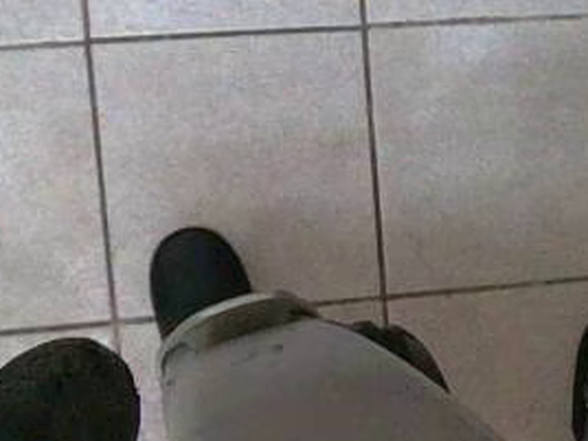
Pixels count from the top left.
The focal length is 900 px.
What's the length of the vector from the spot at column 213, row 209 to the spot at column 86, row 297 (centimeters)? Answer: approximately 10.8 cm
40 cm: is the spot at column 549, row 196 farther than that from the camera? Answer: yes
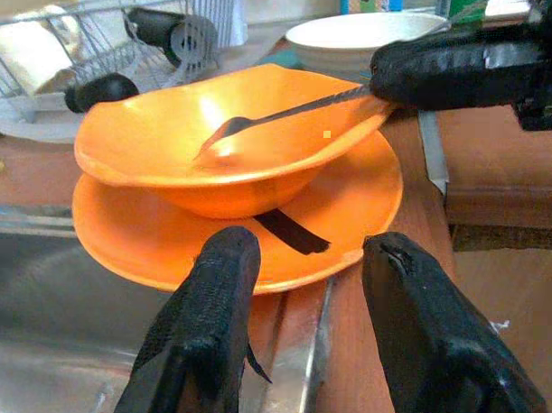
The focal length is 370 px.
What's the length of the vector from the orange plate at column 345, row 211 to the orange bowl at column 210, row 147 (centimeters)? Answer: approximately 11.5 cm
30 cm: is the orange plate at column 345, row 211 farther than that from the camera? Answer: no
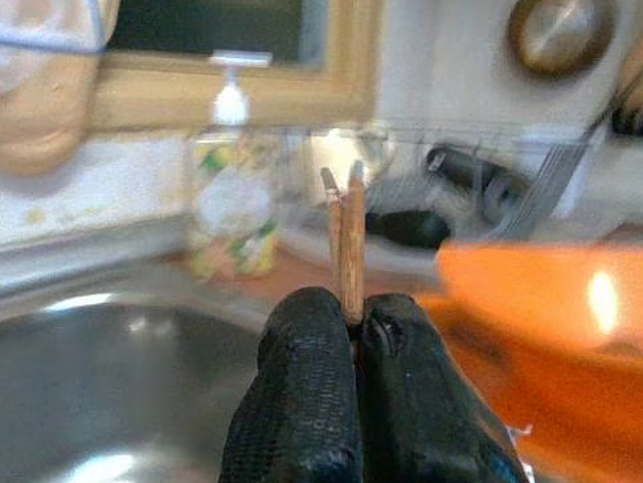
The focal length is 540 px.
What's the length of the vector from the spot at column 259, row 380 to the spot at column 451, row 191 (centimeters)? Answer: approximately 65.2 cm
13 cm: is the spot at column 259, row 380 farther than that from the camera? Answer: no
